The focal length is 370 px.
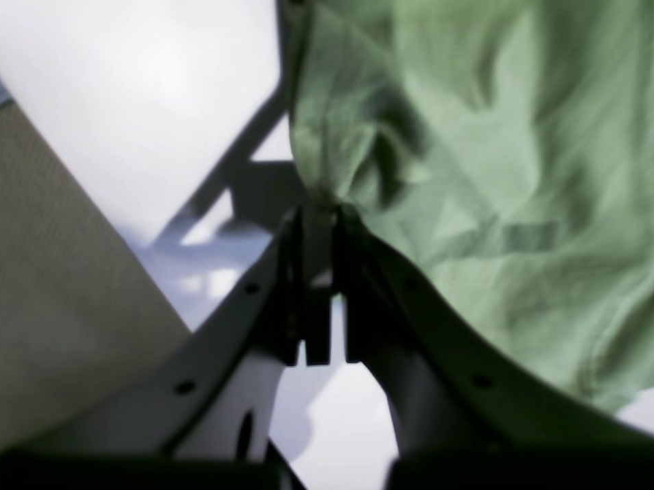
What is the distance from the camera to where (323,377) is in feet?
0.650

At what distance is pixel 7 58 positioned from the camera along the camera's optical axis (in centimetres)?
11.5

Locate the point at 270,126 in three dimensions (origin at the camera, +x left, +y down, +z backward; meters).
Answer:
(0.021, -0.043, -0.135)

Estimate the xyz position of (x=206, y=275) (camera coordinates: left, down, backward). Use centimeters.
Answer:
(5.2, 1.3, -16.1)

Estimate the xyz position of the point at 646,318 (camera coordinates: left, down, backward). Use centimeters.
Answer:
(-16.0, 3.7, -18.4)

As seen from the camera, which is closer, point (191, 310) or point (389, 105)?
point (389, 105)

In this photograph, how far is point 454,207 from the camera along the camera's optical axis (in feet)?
0.469

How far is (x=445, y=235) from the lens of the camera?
0.148m

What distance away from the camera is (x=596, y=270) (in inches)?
6.58

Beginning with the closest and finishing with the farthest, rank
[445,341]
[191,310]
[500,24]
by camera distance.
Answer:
[445,341], [500,24], [191,310]

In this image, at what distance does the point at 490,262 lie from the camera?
0.529ft

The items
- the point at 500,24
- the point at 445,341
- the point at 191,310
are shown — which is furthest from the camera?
the point at 191,310

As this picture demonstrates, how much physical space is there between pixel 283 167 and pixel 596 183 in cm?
12.4

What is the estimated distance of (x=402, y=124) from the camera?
0.403 feet

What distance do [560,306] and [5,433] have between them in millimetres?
1390

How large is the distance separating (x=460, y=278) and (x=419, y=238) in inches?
1.21

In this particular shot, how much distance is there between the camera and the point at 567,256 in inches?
6.46

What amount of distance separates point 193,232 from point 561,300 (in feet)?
0.549

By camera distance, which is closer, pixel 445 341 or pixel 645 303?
pixel 445 341

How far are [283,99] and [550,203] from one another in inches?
4.48

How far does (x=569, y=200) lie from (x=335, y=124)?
0.336 ft

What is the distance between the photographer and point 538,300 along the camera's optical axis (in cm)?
17.3

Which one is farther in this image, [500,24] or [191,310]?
[191,310]
